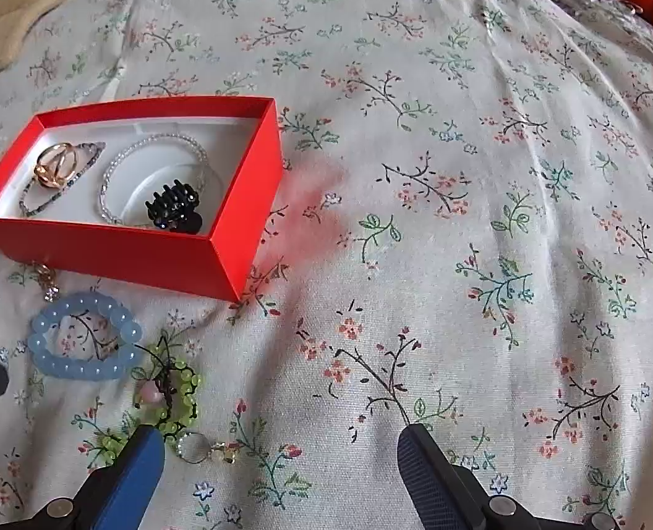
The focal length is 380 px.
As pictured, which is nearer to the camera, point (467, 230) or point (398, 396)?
point (398, 396)

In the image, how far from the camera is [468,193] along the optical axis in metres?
0.214

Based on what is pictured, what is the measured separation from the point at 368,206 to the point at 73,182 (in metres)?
0.173

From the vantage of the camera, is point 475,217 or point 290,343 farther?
point 475,217

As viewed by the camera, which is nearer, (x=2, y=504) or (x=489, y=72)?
(x=2, y=504)

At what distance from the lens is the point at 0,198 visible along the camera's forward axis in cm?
17.9

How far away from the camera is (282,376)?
166 millimetres

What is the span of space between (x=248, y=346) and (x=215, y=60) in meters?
0.252

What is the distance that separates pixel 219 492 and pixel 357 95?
260 millimetres

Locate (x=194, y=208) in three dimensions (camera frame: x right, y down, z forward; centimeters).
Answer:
(-6.0, -2.8, 16.8)

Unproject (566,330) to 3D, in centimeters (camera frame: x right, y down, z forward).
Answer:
(13.1, 2.9, 17.4)

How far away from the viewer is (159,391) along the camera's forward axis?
0.165 metres

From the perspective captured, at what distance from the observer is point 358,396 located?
0.528ft

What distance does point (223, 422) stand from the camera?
6.25 inches

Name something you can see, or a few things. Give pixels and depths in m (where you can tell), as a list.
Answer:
- red box (122,251): 0.159 m
- small ring (193,448)

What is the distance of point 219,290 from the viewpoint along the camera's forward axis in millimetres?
177

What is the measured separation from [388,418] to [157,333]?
0.399 feet

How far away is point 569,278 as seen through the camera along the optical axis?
0.187 m
